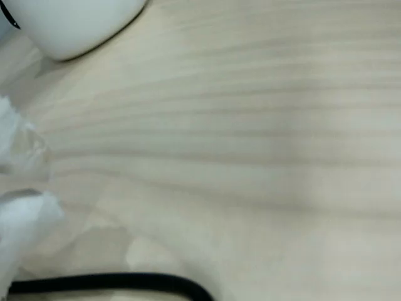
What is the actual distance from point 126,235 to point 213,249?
2.7cm

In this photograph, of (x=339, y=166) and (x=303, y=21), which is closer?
(x=339, y=166)

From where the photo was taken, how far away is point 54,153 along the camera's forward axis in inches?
5.43

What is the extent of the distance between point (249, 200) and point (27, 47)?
0.302 meters

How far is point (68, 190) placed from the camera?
118 mm

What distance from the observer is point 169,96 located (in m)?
0.129

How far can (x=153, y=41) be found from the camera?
166mm

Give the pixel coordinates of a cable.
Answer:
(125, 282)

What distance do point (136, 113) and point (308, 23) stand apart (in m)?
0.071

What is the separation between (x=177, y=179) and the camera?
101 millimetres

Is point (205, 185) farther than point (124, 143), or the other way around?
point (124, 143)

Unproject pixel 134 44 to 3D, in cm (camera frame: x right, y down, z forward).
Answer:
(-4.1, -5.7, 17.3)

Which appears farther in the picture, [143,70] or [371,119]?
[143,70]

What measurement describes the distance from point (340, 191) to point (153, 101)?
7.8cm

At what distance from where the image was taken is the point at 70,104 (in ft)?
0.524

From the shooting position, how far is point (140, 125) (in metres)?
0.124

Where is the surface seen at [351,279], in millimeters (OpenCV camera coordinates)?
(26, 23, 65)

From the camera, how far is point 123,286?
8.5 cm
